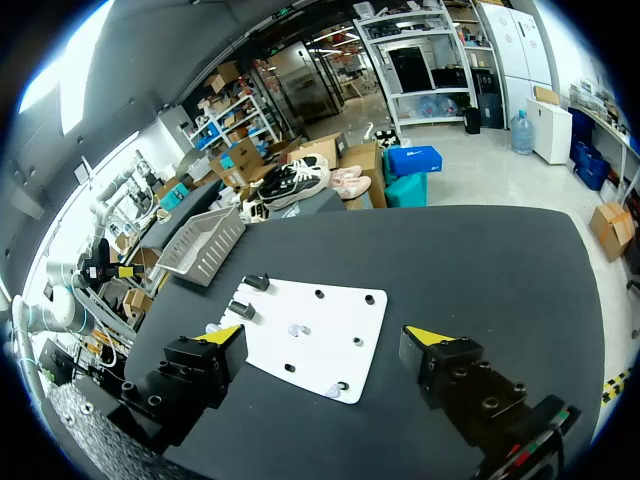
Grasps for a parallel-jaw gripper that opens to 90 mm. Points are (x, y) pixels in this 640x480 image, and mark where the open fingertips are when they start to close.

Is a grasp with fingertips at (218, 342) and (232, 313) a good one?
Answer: No

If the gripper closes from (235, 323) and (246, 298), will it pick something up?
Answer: Yes

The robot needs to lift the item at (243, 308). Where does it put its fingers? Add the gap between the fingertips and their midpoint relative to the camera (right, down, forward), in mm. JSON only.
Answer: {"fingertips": [[234, 326], [248, 296]], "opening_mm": 65, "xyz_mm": [-152, 111, 357]}

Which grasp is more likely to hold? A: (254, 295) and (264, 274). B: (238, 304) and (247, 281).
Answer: A

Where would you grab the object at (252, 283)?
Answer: [[245, 286], [275, 284]]

